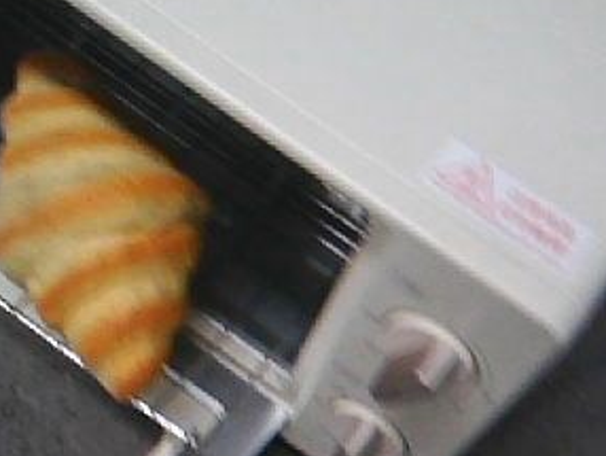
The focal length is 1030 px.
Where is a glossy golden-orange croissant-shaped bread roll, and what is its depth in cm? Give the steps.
Position in the image: (94, 221)
Edges: (2, 128), (183, 319)
Size in pixels = √((183 - 2)² + (319 - 128)²) = 263 px
Physical size ≈ 10.3 cm
Distance from the camera = focal length · physical size / size in pixels = 1030 · 10.3 / 263 = 40.3 cm
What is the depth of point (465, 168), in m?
0.318
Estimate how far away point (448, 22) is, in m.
0.351
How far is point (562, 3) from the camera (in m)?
0.374
